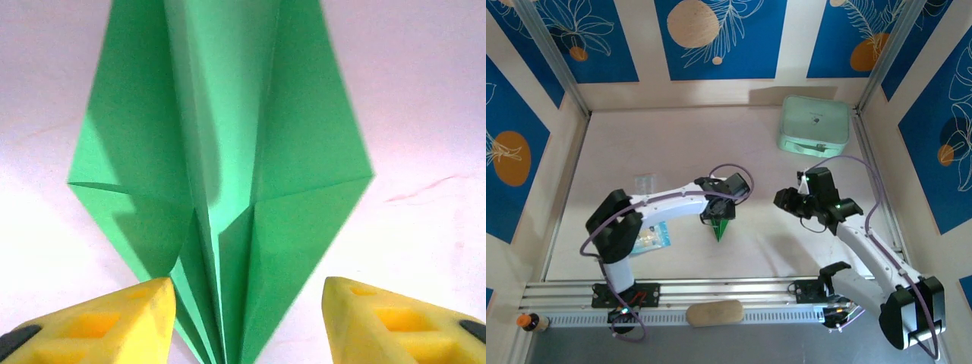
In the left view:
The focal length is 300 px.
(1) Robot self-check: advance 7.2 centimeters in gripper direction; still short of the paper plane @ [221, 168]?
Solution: No.
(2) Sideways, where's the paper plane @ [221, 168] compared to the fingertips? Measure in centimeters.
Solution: left by 1.1
